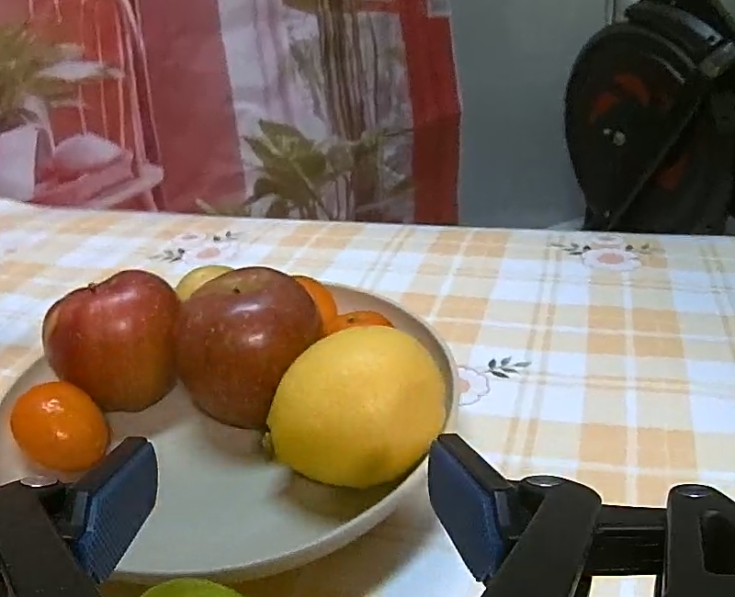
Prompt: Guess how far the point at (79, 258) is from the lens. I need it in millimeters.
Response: 481 mm

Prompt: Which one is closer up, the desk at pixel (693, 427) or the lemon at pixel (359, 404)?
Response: The lemon

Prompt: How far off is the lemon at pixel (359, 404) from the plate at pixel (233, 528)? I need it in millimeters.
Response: 66 mm

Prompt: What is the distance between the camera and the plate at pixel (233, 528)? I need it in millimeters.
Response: 233 mm

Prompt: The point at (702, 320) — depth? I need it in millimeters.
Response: 337 mm

